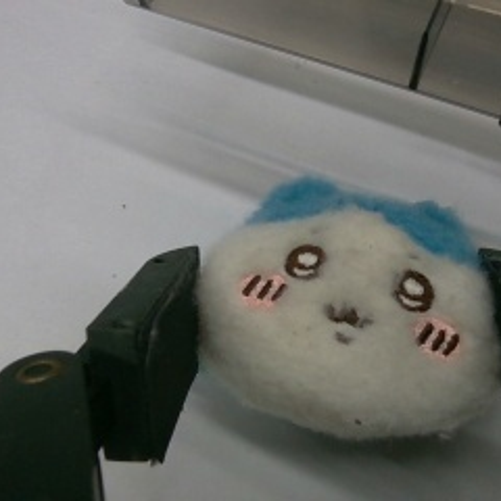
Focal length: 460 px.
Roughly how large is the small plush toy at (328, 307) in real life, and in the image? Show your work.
Real span: about 5.3 cm
Opposite edges: (201, 281), (498, 343)
Span in pixels = sqrt((498 - 201)^2 + (343 - 281)^2) = 303 px
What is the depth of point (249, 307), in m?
0.076
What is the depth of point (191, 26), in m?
0.157
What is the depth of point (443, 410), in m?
0.073
